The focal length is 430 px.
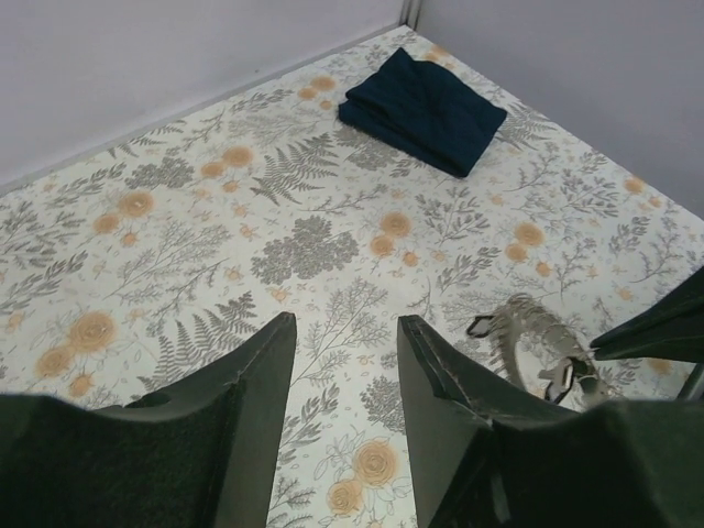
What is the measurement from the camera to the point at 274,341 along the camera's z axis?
0.114 m

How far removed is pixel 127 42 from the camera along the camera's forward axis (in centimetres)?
52.3

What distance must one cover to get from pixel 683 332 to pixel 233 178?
19.78 inches

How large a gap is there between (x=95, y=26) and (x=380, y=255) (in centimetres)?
42.4

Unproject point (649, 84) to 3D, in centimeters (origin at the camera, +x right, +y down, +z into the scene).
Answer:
(44.1, -27.8, 63.2)

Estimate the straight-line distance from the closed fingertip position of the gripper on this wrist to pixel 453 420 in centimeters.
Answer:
7.7

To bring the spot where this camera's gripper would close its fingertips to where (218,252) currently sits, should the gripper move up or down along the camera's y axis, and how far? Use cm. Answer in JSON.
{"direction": "up", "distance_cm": 3.9}

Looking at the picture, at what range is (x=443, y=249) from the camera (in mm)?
544

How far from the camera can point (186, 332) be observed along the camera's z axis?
1.463 feet

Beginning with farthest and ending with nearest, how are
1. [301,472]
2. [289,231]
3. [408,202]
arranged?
[408,202], [289,231], [301,472]

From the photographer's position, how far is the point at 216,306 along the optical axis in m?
0.465

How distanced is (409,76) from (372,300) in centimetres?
39.1

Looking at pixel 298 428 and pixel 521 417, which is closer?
pixel 521 417

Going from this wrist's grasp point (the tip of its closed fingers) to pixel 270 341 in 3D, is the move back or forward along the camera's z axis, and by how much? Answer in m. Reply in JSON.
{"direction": "back", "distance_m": 0.037}

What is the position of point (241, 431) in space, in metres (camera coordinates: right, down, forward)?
(-0.022, 0.032, 0.084)

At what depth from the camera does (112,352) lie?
425 mm

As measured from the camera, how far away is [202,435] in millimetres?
63

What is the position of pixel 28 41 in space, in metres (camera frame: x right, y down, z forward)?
(-0.349, -0.244, 0.453)

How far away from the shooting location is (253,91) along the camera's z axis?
0.668 meters

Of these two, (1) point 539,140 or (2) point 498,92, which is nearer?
(1) point 539,140

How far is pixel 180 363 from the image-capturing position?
1.401 ft

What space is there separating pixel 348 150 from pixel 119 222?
0.316 m

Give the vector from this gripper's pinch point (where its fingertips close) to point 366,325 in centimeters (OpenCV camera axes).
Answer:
(1.7, 4.2, 32.6)

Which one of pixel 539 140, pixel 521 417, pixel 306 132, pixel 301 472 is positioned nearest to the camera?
pixel 521 417

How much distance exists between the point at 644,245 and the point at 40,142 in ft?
2.647

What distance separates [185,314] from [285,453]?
0.593 ft
